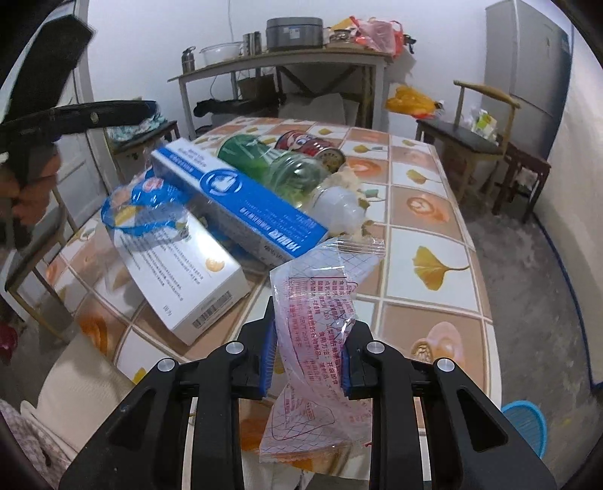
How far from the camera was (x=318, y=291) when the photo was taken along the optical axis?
0.328ft

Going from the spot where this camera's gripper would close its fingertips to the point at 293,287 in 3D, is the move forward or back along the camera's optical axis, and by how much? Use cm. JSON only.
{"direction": "back", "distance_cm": 2.9}

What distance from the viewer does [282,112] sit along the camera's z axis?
4.146 feet

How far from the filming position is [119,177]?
1180 mm

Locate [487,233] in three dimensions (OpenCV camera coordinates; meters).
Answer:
(0.890, -0.061, 0.886)

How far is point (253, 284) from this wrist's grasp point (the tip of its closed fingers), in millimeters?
78

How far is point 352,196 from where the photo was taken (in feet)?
0.670

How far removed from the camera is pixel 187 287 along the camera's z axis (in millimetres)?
146

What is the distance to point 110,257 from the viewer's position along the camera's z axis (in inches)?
8.64

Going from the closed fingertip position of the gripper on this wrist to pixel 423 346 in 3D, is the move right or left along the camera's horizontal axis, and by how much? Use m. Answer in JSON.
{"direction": "right", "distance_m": 0.080}

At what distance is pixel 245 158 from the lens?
0.825ft

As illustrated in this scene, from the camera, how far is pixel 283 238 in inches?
7.02

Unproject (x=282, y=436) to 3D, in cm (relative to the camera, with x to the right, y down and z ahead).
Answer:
(-1.1, 8.8, 8.0)

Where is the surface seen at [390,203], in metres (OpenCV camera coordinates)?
(0.099, -0.051, 0.259)

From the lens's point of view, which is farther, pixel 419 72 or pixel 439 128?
pixel 419 72

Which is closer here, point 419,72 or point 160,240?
point 160,240

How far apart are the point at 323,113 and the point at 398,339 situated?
152.7 centimetres

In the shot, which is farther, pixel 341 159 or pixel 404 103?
pixel 404 103

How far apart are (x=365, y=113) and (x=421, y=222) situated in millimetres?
1378

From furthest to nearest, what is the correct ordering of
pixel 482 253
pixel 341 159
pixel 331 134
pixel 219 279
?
1. pixel 482 253
2. pixel 331 134
3. pixel 341 159
4. pixel 219 279

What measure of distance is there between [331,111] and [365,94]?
266 millimetres

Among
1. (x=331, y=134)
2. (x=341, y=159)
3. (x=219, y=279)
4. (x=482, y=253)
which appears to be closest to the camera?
(x=219, y=279)

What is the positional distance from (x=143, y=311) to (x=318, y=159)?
24.6 cm

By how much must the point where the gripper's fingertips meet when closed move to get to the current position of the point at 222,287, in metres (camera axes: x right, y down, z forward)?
(-0.060, -0.007, 0.026)

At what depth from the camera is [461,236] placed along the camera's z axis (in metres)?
0.223

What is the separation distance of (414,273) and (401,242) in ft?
0.125

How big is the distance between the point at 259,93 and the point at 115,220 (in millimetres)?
1583
